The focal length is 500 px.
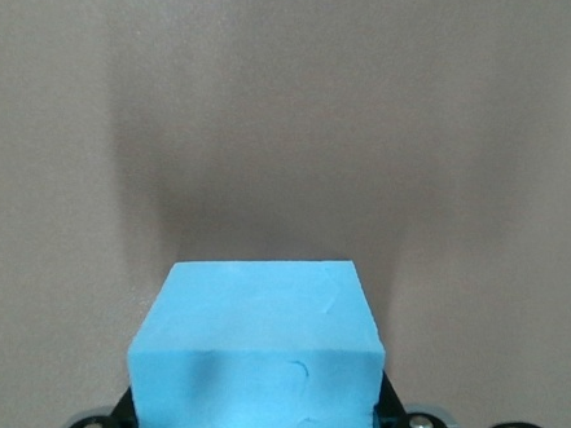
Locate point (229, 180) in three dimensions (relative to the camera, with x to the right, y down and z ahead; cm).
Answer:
(-1.8, -1.1, 16.6)

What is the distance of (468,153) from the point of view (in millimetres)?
166

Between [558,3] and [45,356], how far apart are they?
20.8 centimetres

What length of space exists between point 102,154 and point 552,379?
0.183 metres

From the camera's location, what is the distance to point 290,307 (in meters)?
0.138

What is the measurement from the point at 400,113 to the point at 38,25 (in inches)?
4.59

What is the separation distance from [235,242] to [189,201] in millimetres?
21

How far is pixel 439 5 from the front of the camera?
0.153 meters

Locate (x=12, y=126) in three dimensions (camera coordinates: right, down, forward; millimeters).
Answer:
(-87, -28, 160)

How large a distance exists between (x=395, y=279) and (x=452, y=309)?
2.5cm

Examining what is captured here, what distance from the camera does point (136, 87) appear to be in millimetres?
158

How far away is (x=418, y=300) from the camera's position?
0.180 metres

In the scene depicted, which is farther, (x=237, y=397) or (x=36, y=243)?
(x=36, y=243)

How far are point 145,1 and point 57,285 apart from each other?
0.321ft

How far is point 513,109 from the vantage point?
16.2 cm

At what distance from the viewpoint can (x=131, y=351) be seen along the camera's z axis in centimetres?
11.7

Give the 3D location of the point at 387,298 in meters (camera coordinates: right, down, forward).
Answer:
(0.037, 0.030, 0.179)

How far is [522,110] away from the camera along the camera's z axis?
0.533ft

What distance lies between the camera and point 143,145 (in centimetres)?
16.2

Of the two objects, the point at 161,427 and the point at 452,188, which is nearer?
the point at 161,427

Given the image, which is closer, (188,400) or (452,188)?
(188,400)
